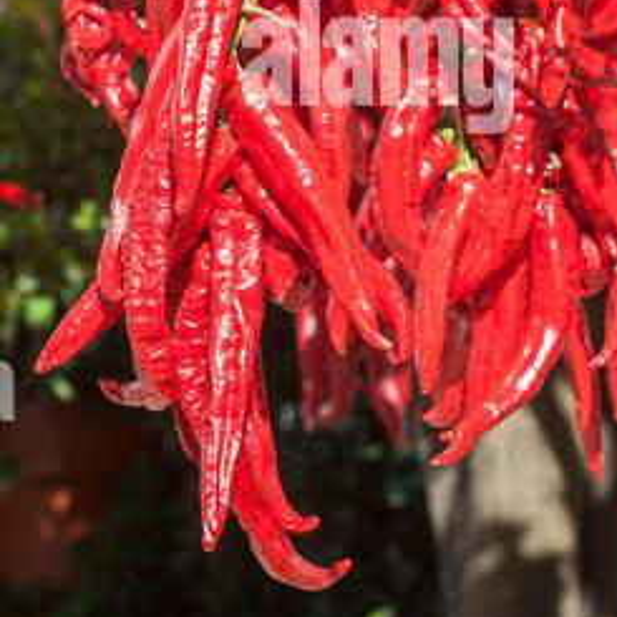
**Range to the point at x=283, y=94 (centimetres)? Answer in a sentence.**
The range from the camera to the point at x=283, y=94 is 94.3cm.

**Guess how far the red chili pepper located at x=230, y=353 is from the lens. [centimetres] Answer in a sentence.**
In camera coordinates, the red chili pepper located at x=230, y=353 has a depth of 93.5cm.

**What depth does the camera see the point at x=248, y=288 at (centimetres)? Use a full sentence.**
The distance between the camera and the point at x=248, y=288 comes out to 94.1cm.

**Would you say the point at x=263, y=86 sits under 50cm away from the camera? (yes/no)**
No

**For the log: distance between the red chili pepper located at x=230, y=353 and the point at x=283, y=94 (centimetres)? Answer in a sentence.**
Measured in 3D, the distance from the red chili pepper located at x=230, y=353 to the point at x=283, y=94 is 9.6cm.

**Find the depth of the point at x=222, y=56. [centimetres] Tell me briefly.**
The point at x=222, y=56 sits 90.9cm from the camera.

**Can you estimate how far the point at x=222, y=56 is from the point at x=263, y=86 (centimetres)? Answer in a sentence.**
Measured point to point, the point at x=263, y=86 and the point at x=222, y=56 are 3.3cm apart.

